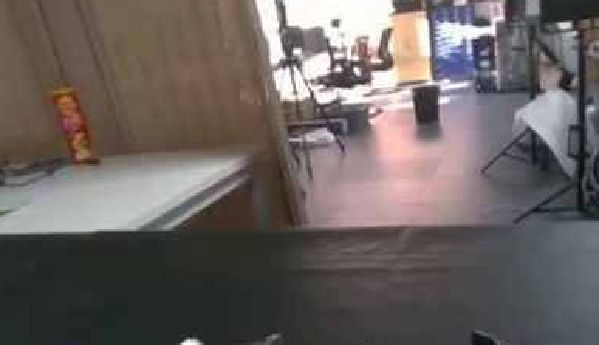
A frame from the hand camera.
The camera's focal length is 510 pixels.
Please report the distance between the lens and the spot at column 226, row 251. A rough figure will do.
~0.7 m.

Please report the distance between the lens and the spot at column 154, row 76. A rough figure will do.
~1.6 m.

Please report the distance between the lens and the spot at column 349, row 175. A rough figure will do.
~3.9 m.

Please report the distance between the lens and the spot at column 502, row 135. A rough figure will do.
~4.1 m.

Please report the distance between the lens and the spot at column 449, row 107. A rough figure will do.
~5.6 m.

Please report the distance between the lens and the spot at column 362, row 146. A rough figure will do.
~4.7 m.

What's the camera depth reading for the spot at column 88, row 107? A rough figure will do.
~1.7 m.

